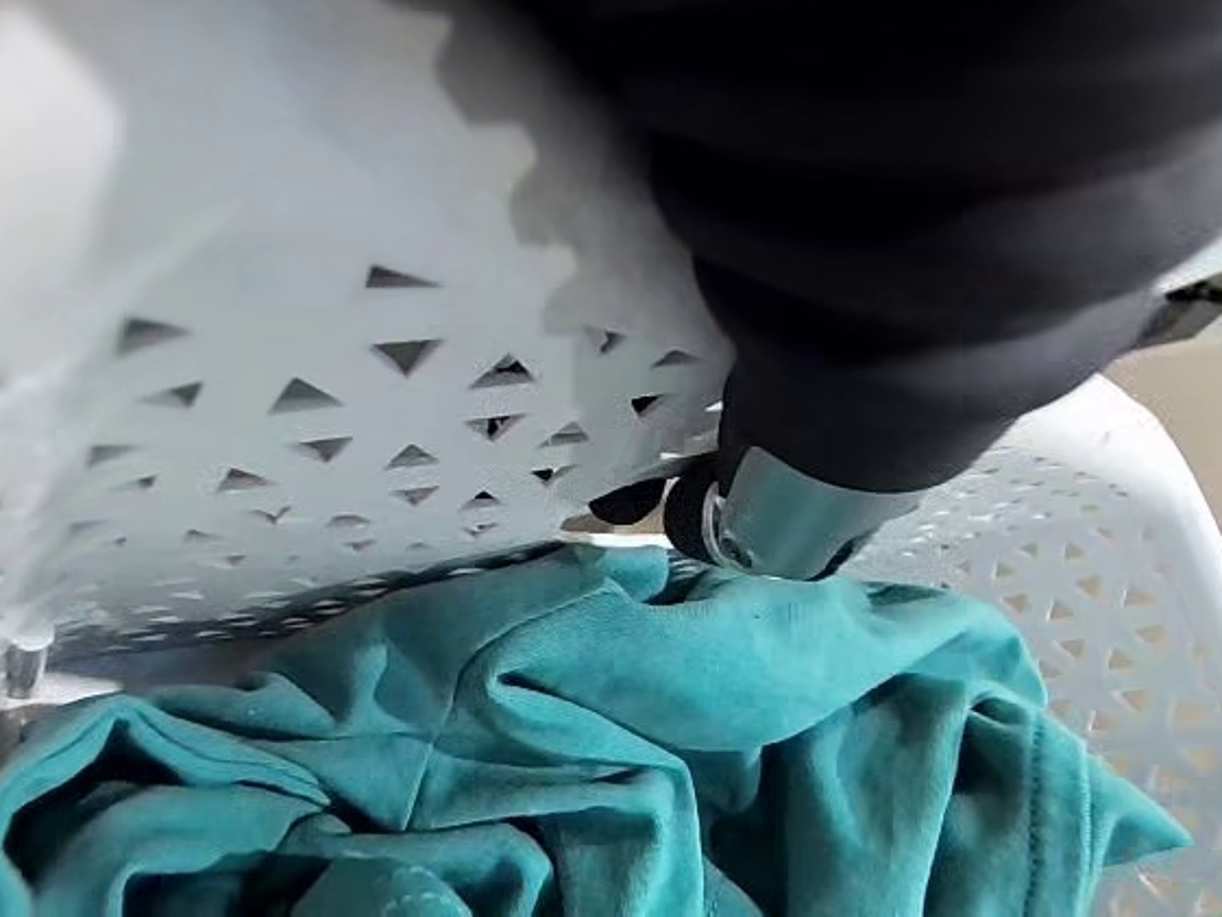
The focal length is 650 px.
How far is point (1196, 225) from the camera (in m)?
0.048
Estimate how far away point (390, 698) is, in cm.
12.2
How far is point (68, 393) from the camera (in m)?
0.061
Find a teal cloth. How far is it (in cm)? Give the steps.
Pixel: (499, 746)
Edges: (33, 732), (1072, 732)
Apparent size = 1072 - 33 = 1039 px
True size ≈ 19.4 cm
Depth = focal length * true size / apparent size = 650 * 19.4 / 1039 = 12.1 cm
